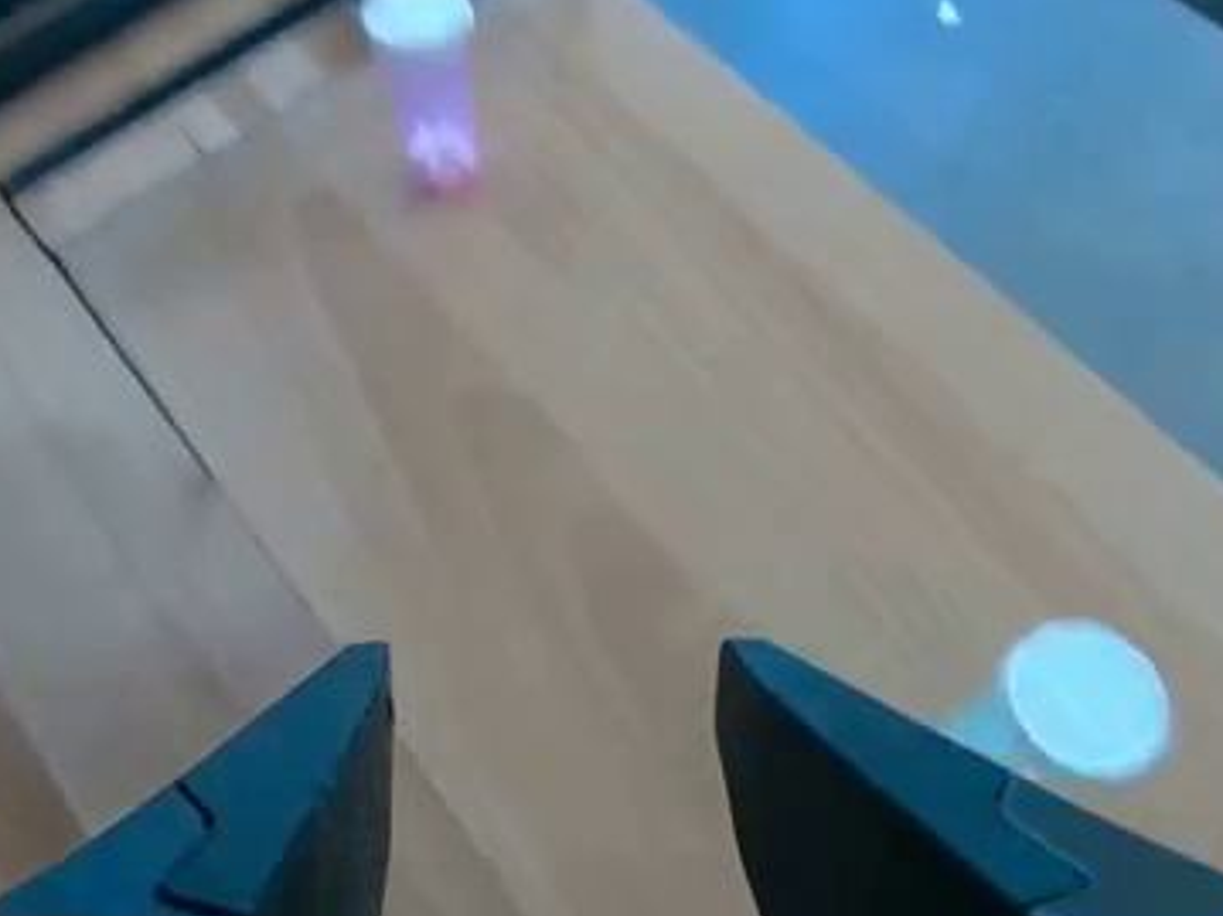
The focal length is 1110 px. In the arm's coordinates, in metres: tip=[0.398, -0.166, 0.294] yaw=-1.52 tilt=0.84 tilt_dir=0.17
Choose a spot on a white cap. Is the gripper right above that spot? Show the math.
White cap: at (1078, 679)
Going straight down, the gripper lands at: (611, 891)
Offset right in the picture ≈ 0.082 m
Offset up in the picture ≈ 0.026 m
Picture right, in the arm's axes = (cos(yaw), sin(yaw)) = (cos(-1.52), sin(-1.52)) = (0.051, -0.999)
Picture up, in the arm's axes = (-sin(yaw), cos(yaw)) = (0.999, 0.051)
Move = offset right × picture right + offset up × picture up = 0.082 × (0.051, -0.999) + 0.026 × (0.999, 0.051) = (0.030, -0.081) m
Goal = tip + move = (0.398, -0.166) + (0.030, -0.081) = (0.428, -0.247) m
Distance to move = √(0.030² + (-0.081)²) = 0.086 m
Lined up (within 0.02 m)? 0.086 ≥ 0.02, so no
